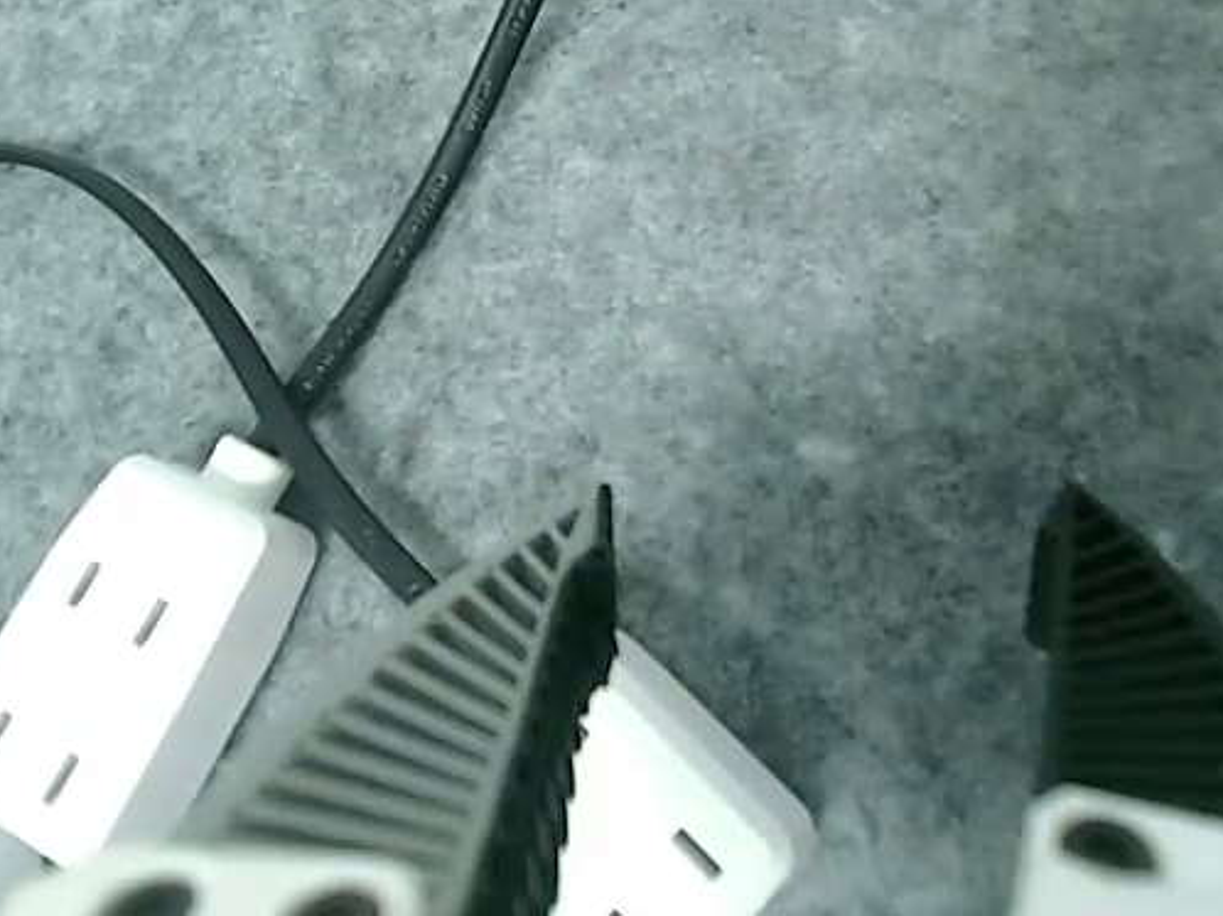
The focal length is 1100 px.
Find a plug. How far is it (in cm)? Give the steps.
Position in the image: (101, 706)
Edges: (33, 581), (243, 708)
Size in the image = sqrt((243 - 33)^2 + (708 - 581)^2) = 245 px
Physical size: about 3.3 cm
Depth = focal length * physical size / size in the image = 1100 * 3.3 / 245 = 14.8 cm
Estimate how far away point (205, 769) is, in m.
0.157
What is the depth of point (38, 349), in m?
0.184
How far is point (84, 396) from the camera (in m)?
0.181
